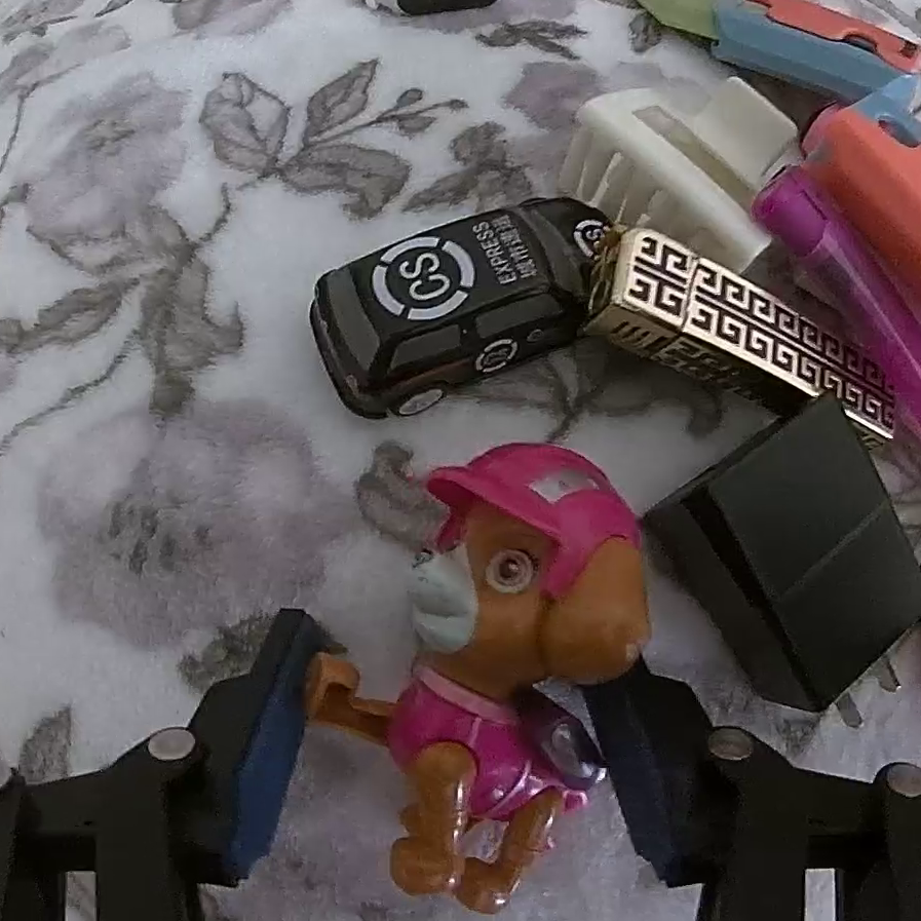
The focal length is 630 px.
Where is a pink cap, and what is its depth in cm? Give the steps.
Location: (550, 487)
Opposite edges: (435, 470), (604, 541)
Span in pixels = sqrt((604 - 435)**2 + (541 - 470)**2) = 183 px
Physical span ~ 2.7 cm
Distance = focal length * physical span / span in pixels = 630 * 2.7 / 183 = 9.3 cm
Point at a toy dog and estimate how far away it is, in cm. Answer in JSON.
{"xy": [528, 589], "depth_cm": 8.9}
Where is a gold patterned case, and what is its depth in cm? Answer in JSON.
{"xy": [664, 302], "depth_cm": 11.2}
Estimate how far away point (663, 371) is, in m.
0.139
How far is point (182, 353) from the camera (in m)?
0.142
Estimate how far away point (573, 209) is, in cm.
13.4
